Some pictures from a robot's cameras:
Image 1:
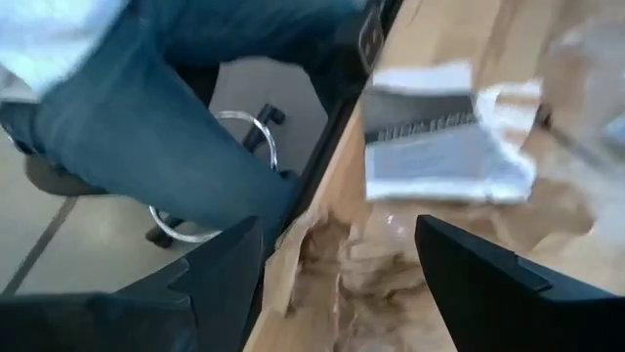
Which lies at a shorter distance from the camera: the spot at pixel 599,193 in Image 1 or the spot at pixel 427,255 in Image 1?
The spot at pixel 427,255 in Image 1.
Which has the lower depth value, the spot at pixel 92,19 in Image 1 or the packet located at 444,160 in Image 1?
The packet located at 444,160 in Image 1.
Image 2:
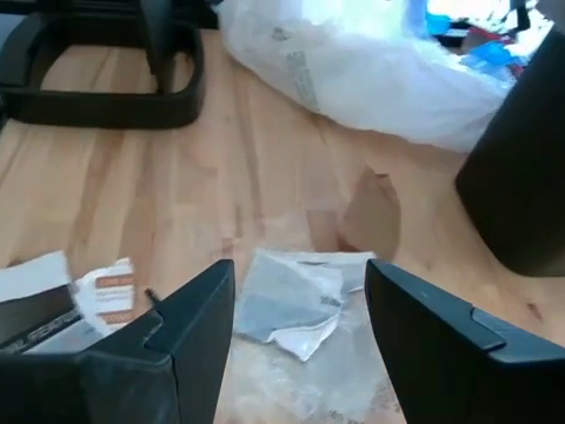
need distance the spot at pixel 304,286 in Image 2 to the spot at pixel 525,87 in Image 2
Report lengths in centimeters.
24.7cm.
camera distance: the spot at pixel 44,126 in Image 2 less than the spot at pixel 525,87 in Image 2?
No.
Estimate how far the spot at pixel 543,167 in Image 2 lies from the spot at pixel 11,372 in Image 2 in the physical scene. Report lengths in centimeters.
36.9cm.
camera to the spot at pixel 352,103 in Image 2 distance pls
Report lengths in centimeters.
46.3cm.
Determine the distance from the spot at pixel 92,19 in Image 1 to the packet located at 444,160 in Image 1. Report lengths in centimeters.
46.8cm.
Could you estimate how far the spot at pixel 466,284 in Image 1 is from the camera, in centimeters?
7.7cm.
